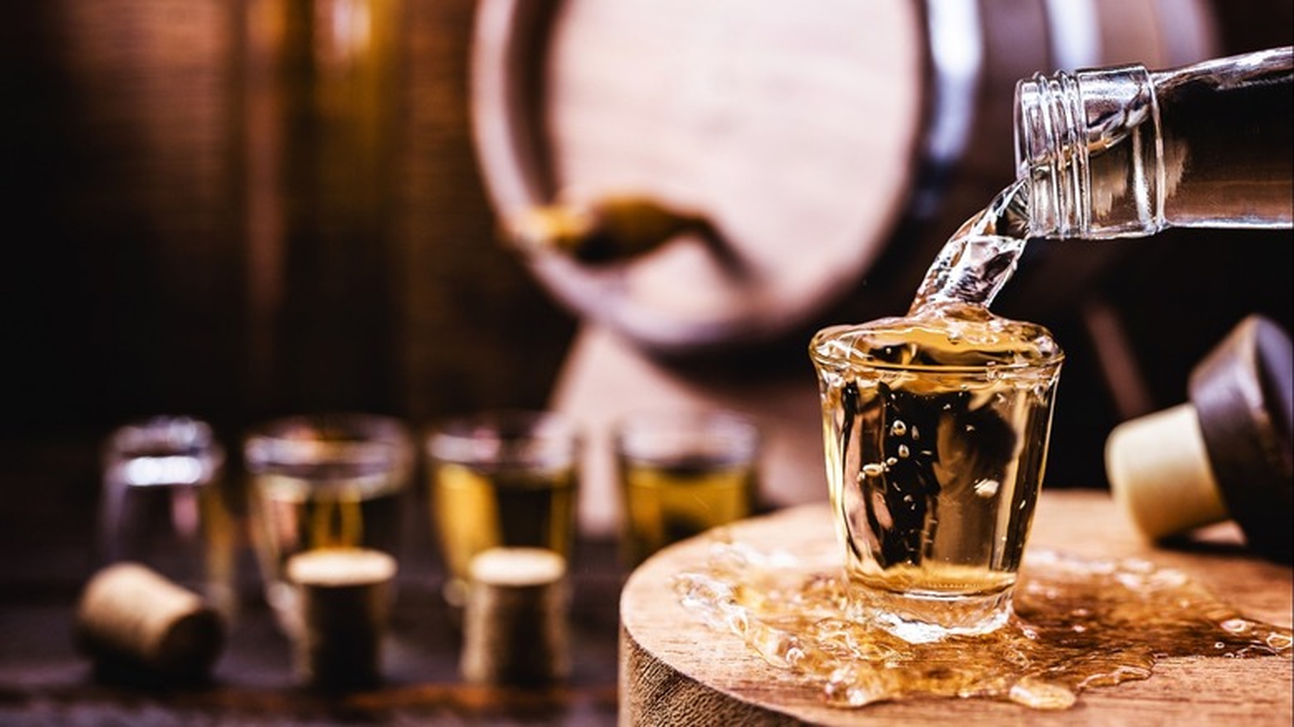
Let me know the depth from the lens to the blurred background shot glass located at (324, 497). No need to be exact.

61 centimetres.

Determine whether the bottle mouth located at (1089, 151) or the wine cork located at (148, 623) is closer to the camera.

The bottle mouth.

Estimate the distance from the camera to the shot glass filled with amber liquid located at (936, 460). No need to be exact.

39 centimetres.

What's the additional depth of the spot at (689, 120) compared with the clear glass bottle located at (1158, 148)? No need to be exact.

28 centimetres.

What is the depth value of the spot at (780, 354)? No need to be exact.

65 centimetres.

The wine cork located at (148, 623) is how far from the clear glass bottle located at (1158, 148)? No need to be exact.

29 centimetres.

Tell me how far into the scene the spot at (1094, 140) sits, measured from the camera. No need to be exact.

40 centimetres.

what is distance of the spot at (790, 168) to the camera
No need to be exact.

63 centimetres.

